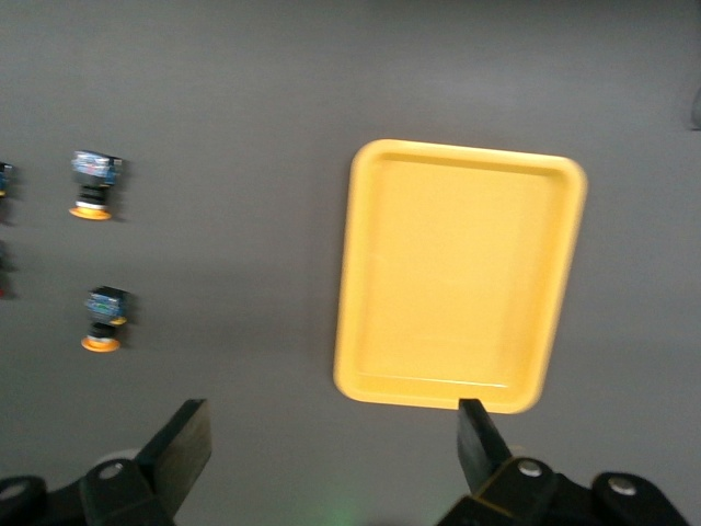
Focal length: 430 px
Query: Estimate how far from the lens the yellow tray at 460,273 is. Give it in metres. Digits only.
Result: 0.538
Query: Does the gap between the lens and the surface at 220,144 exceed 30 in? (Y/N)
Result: N
